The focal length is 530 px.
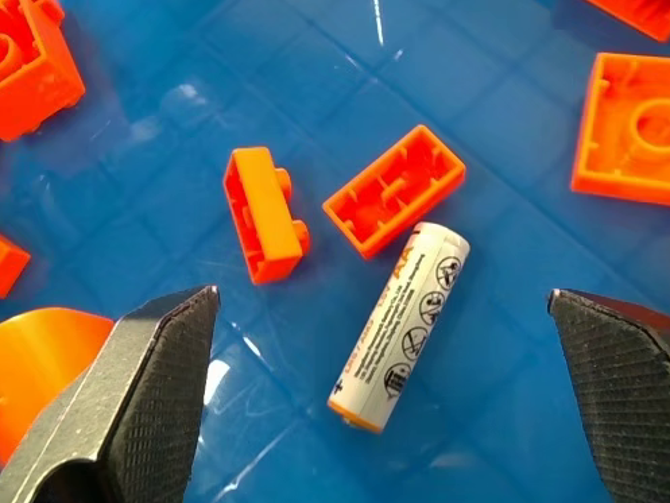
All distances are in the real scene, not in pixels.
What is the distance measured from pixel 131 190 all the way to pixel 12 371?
0.065 m

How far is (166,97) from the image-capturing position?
16.7 cm

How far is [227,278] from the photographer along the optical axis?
147 millimetres

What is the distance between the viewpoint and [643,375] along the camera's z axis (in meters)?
0.075

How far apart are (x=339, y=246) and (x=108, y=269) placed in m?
0.068

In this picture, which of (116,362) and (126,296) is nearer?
(116,362)

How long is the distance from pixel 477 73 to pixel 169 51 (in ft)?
0.320

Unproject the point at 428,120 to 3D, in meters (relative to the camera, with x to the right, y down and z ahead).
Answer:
(0.025, -0.036, 0.148)

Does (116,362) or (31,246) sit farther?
(31,246)

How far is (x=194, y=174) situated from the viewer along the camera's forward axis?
0.515 ft

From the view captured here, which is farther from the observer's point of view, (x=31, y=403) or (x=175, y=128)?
(x=175, y=128)

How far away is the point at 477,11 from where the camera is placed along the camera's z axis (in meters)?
0.154

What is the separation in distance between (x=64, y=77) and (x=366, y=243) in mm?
110

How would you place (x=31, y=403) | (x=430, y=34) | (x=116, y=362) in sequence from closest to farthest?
1. (x=116, y=362)
2. (x=31, y=403)
3. (x=430, y=34)

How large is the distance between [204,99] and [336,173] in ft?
0.166

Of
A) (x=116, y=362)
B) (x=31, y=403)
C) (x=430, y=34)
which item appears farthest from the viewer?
(x=430, y=34)

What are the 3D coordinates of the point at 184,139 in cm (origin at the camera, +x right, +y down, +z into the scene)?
(-4.6, -3.4, 16.1)

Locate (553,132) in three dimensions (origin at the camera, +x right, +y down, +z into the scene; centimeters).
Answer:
(5.6, -3.0, 14.0)

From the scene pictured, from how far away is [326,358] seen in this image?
135 millimetres

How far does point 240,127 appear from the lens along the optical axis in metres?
0.159

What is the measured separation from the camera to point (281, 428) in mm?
132

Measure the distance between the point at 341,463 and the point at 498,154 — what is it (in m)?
0.087

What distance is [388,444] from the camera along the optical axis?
0.414 feet
